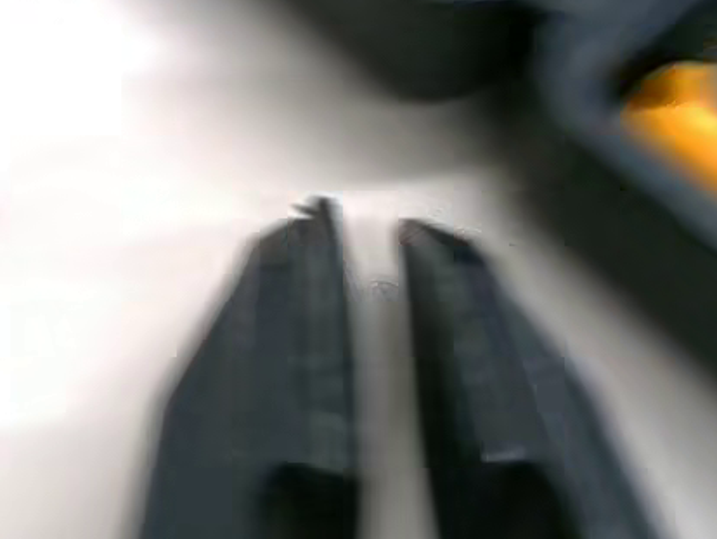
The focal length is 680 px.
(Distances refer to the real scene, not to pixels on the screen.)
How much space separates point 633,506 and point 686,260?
0.040 metres

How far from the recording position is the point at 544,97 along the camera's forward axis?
0.094m

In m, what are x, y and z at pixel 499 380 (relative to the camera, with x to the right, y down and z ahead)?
(0.013, 0.010, 0.065)

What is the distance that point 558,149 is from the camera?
0.095m

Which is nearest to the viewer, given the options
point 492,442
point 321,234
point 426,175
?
point 492,442

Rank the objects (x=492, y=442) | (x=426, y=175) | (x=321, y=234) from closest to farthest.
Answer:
(x=492, y=442), (x=321, y=234), (x=426, y=175)

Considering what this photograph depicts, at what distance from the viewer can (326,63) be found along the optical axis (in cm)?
12.6

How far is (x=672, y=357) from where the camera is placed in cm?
10.0

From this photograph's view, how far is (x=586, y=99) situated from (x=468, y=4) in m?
0.024

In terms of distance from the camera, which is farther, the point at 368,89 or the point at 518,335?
the point at 368,89

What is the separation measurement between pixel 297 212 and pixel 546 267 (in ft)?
0.132

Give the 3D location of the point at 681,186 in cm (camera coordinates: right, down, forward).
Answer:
(4.1, -1.1, 8.6)

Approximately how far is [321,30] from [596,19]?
54 millimetres

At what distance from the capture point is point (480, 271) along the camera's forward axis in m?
0.076

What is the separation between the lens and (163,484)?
57 mm

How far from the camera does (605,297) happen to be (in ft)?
0.344

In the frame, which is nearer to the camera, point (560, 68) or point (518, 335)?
point (518, 335)

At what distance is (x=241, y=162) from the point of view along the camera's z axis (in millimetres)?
113

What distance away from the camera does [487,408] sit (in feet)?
0.205

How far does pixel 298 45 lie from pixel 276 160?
2.8 cm

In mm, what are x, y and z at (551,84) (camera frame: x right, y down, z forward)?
(27, -26, 94)

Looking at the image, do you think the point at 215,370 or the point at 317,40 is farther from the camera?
the point at 317,40
